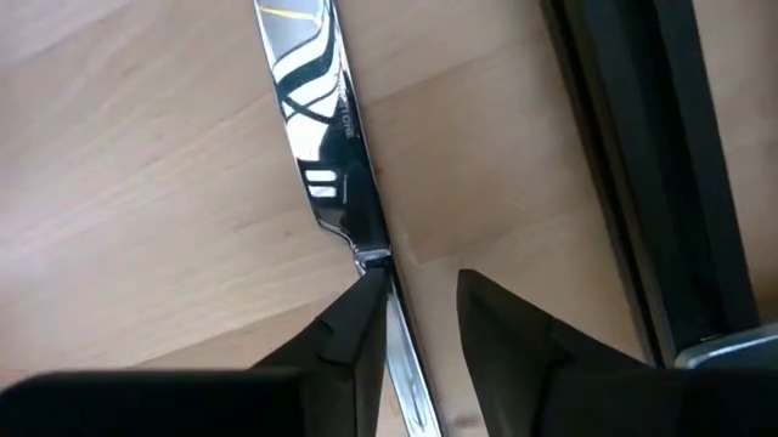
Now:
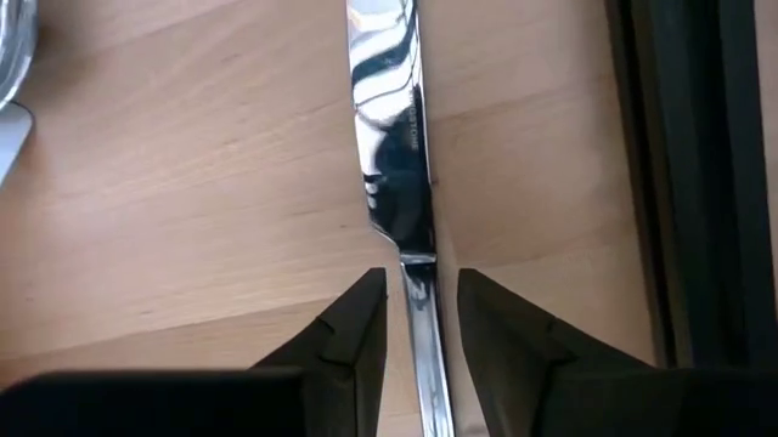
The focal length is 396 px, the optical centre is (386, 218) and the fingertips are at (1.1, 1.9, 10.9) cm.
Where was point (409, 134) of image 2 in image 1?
[341, 121]
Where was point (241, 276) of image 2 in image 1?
[192, 301]
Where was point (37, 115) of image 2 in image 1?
out of view
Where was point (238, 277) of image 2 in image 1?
[190, 302]
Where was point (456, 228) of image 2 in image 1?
[407, 217]
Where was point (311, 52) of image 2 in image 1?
[220, 51]
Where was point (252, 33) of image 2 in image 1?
[149, 39]
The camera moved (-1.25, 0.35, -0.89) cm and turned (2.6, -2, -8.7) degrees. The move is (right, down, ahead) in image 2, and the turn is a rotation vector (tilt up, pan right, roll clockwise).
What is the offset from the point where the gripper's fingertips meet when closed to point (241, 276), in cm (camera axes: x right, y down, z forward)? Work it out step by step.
In image 1: (192, 301)
Lens distortion: small
Corrected for the turn = (192, 301) rotated by (-2.6, 2, 8.7) degrees = (196, 289)
Shift in x = 196 - 241 = -45 px
Pixels from centre = 196 - 386 = -190 px
Depth = (focal length * move right - pixels from centre * move ahead) / shift = (396 * (-1.25) - (-190) * (-0.89)) / (-45) = (-495 - 169.1) / (-45) = -664.1 / (-45) = 14.8 cm
Right of the camera = (x - centre x) * depth / focal length = (241 - 386) * 14.8 / 396 = -5.4 cm
Down from the camera = (y - centre y) * depth / focal length = (276 - 218) * 14.8 / 396 = 2.2 cm
From the fingertips = (right, down, depth) - fingertips = (-5.4, 2.2, 14.8) - (1.1, 1.9, 10.9) = (-6.5, 0.3, 3.9) cm
Between the fingers? no
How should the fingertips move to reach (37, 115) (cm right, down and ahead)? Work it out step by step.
In image 1: out of view, so can't triangulate
Depth ≈ 13.7 cm
Right of the camera = (x - centre x) * depth / focal length = (37 - 386) * 13.7 / 396 = -12.1 cm
Down from the camera = (y - centre y) * depth / focal length = (115 - 218) * 13.7 / 396 = -3.6 cm
From the fingertips = (right, down, depth) - fingertips = (-12.1, -3.6, 13.7) - (1.1, 1.9, 10.9) = (-13.2, -5.5, 2.8) cm
Between the fingers? no
